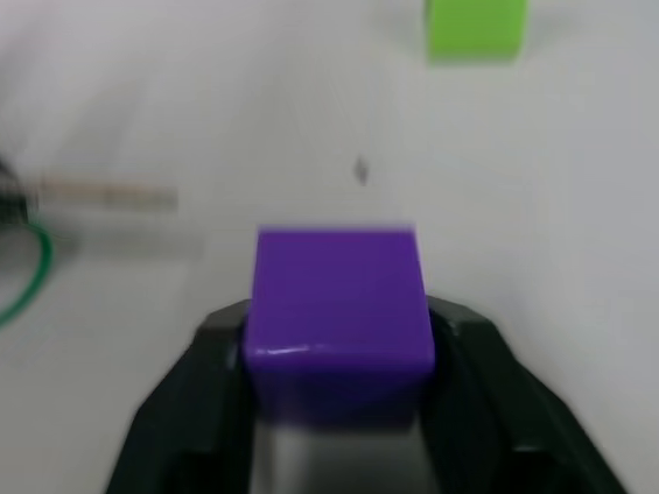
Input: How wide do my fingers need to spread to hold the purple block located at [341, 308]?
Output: 3.0 centimetres
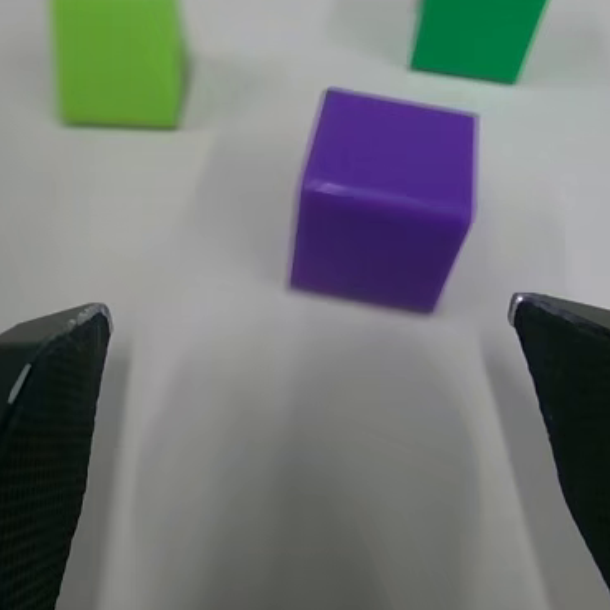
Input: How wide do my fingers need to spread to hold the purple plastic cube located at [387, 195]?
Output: 2.9 centimetres
